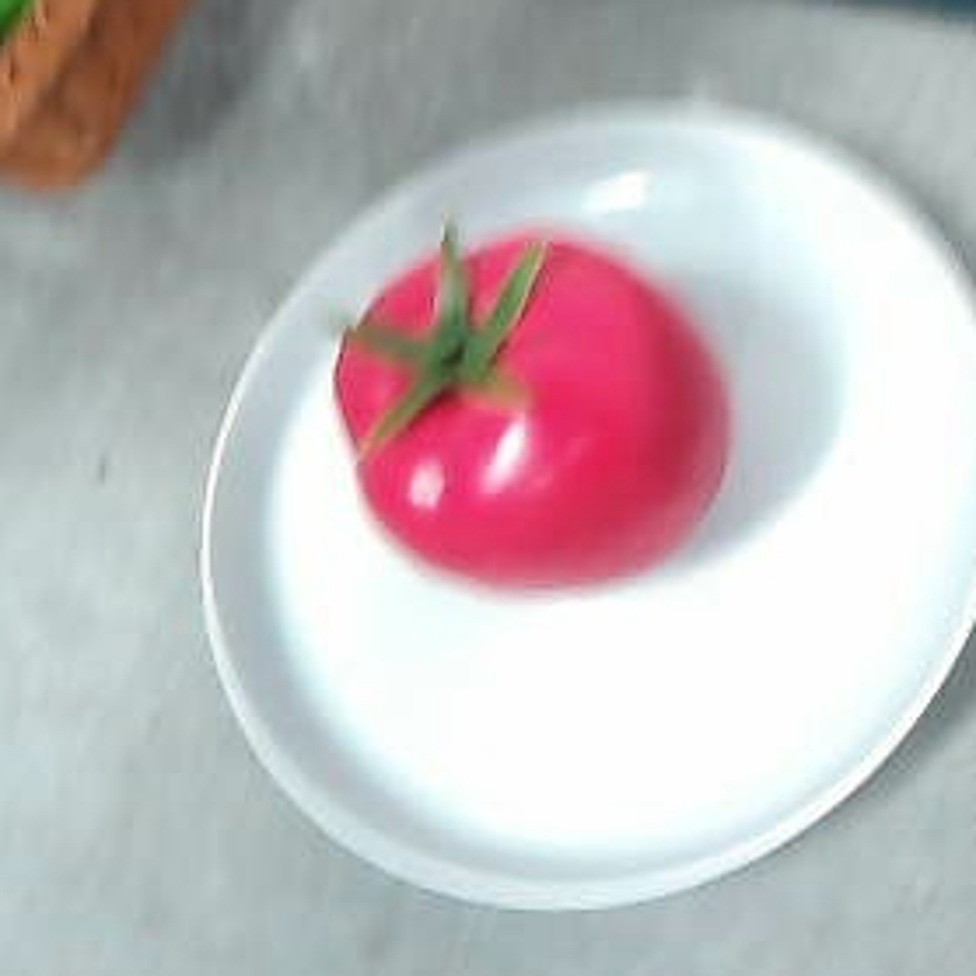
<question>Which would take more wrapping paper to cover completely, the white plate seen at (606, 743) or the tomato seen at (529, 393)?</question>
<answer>the white plate</answer>
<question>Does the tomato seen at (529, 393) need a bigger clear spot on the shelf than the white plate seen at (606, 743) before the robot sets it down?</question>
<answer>no</answer>
